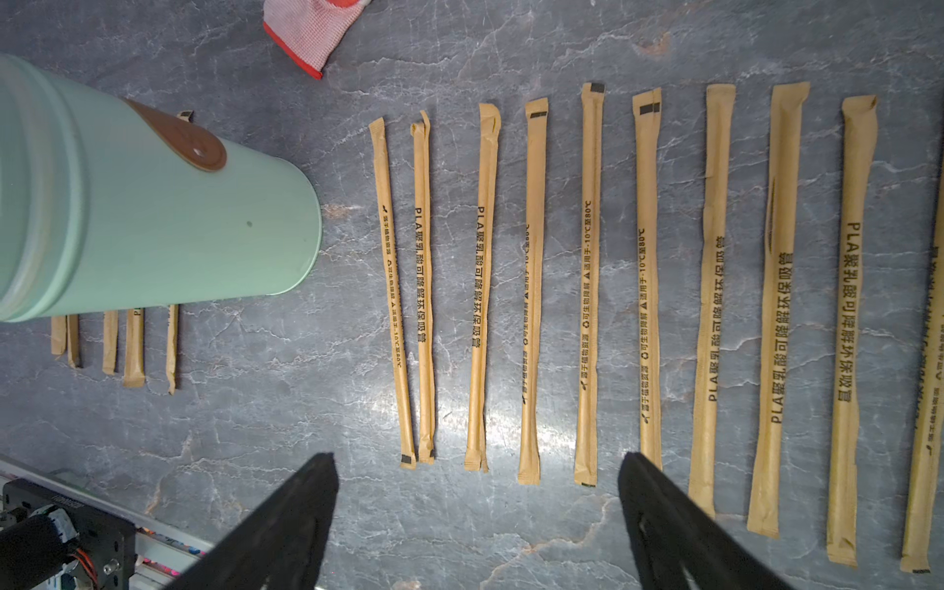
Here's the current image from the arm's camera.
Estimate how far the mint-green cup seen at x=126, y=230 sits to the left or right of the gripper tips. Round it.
15 centimeters to the left, roughly.

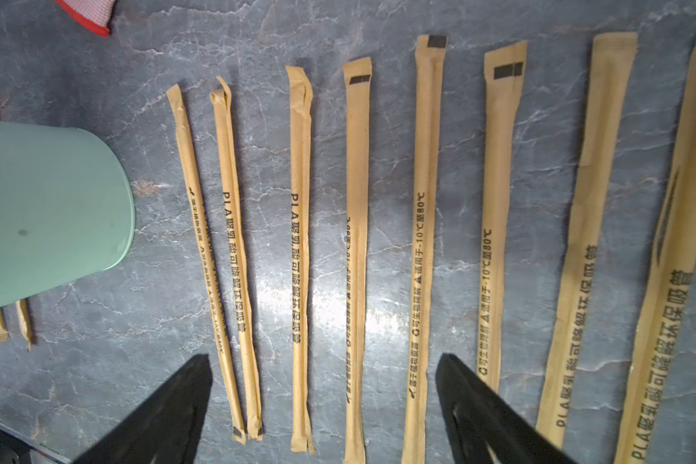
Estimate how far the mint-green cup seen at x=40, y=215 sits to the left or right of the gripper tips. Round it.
16 centimeters to the left, roughly.

